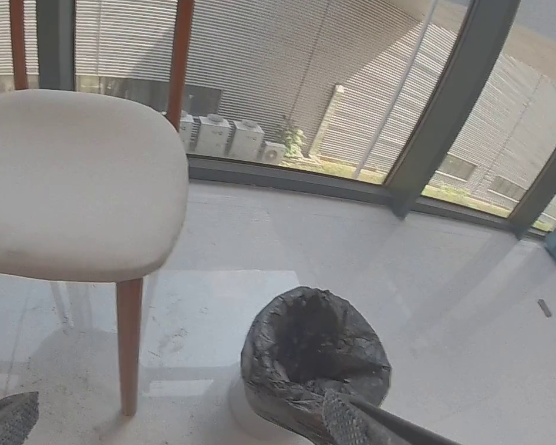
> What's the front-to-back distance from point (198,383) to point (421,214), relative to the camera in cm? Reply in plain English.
Point (421,214) is 114.0 cm farther back.
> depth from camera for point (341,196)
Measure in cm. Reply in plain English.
That's 141.2 cm.
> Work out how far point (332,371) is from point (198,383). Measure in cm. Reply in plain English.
That's roughly 26.6 cm.
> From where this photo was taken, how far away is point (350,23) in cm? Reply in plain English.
The camera is 101.9 cm from point (350,23).
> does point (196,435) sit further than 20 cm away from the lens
Yes.
